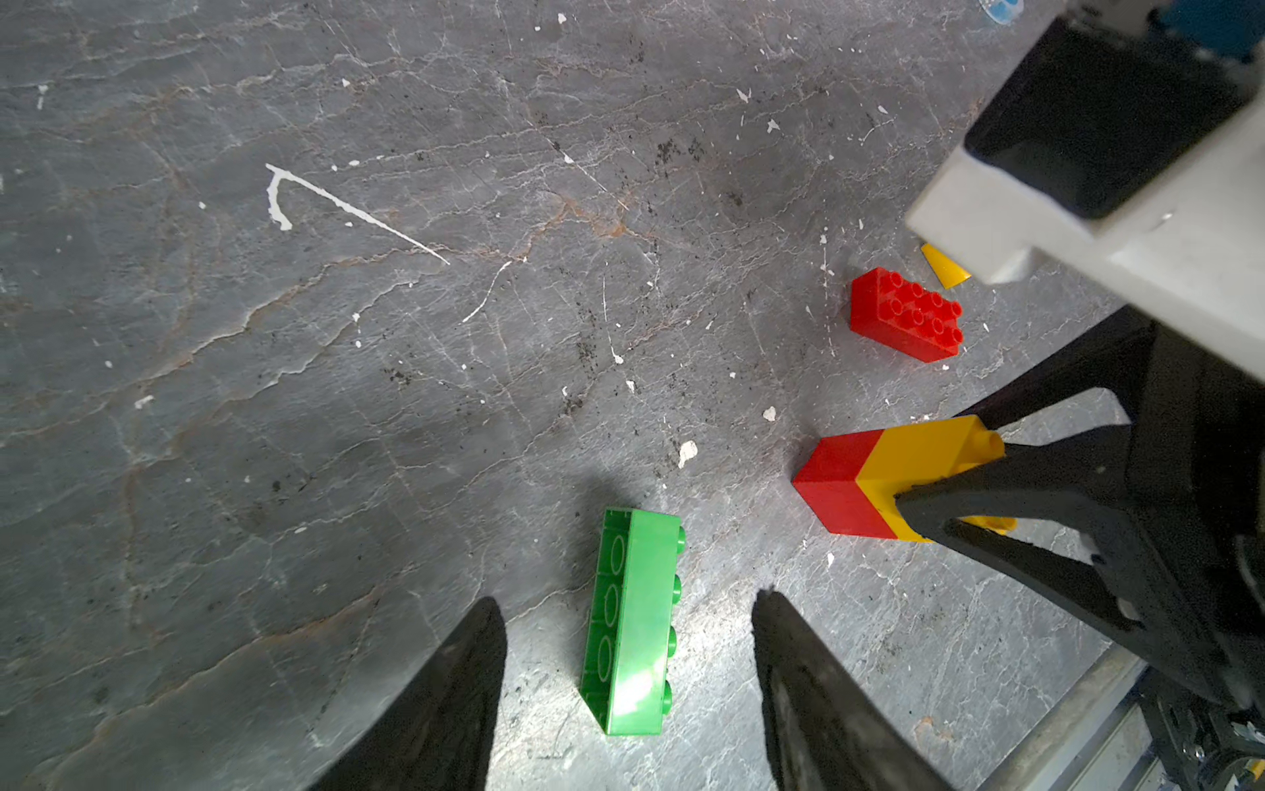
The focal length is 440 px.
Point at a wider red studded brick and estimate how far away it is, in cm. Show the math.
Position in the image: (902, 314)
Endpoints: (851, 292), (962, 339)
Size in the image = sqrt((962 - 851)^2 + (339 - 292)^2) = 121 px
Physical size: about 7.2 cm
Depth = focal length * physical size / size in the image = 440 * 7.2 / 121 = 26.2 cm
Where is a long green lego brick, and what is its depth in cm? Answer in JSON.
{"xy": [626, 690], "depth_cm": 13.9}
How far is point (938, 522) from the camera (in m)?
0.155
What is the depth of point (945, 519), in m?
0.153
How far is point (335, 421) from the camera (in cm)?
15.3
